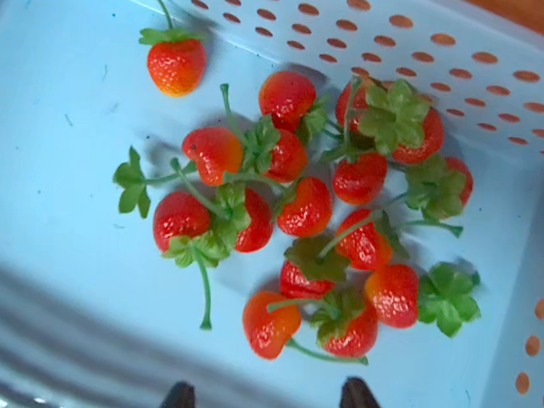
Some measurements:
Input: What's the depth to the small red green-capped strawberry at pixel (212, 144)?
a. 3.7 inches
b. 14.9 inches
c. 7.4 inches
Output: c
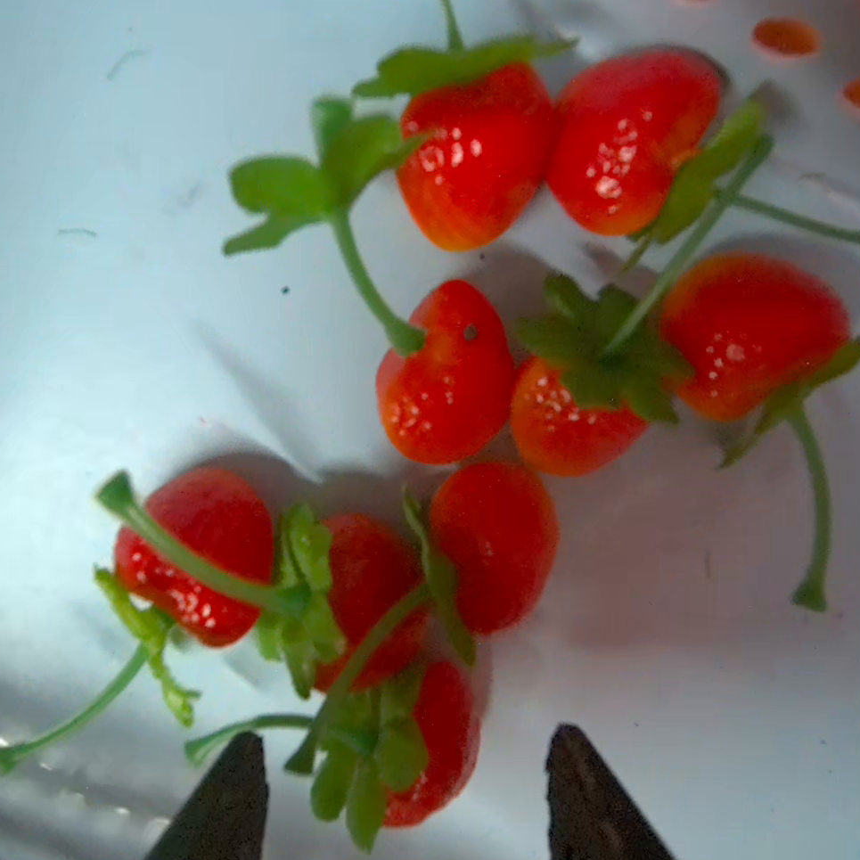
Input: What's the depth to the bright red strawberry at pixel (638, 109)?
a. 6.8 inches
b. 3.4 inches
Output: b
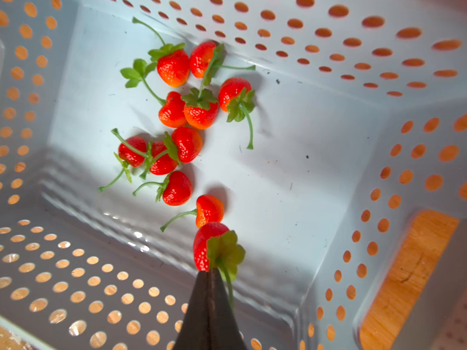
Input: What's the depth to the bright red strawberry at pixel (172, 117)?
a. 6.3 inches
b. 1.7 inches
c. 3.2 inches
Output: a
